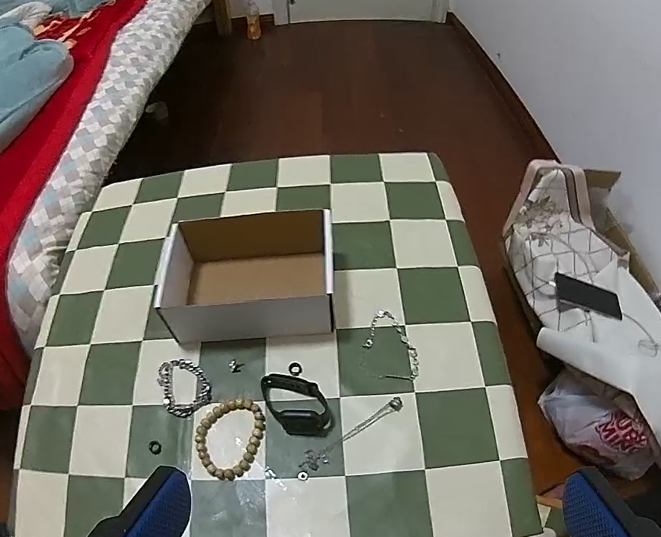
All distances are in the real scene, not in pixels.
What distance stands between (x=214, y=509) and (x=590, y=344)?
65.2 centimetres

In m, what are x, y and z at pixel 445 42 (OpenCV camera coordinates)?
(0.543, -1.179, 2.021)

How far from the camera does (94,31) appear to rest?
44.54 inches

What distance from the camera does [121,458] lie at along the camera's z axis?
1.275ft

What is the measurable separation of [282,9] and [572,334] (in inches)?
86.62

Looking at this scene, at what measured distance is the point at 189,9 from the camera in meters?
1.301

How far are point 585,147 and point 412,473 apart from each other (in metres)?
1.110

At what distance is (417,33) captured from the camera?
2.091 metres

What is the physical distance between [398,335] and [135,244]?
0.374 meters

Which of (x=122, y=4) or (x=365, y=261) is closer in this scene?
(x=365, y=261)

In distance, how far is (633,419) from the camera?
599mm

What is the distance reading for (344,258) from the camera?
535 millimetres

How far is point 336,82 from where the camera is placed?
5.605ft

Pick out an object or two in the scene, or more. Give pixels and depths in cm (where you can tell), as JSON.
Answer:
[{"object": "phone", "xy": [589, 295], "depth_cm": 76.9}, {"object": "thin silver chain", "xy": [391, 346]}, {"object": "pin", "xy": [373, 419], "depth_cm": 40.7}, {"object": "silver chain bracelet", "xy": [182, 385]}, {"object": "black watch band", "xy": [297, 405]}, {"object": "empty open cardboard box", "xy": [250, 279], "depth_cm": 52.0}]

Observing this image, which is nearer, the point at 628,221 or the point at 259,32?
the point at 628,221

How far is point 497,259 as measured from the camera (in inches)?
43.51

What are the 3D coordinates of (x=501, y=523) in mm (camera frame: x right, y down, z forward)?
(153, 229, 333)

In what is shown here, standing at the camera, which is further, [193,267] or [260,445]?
[193,267]
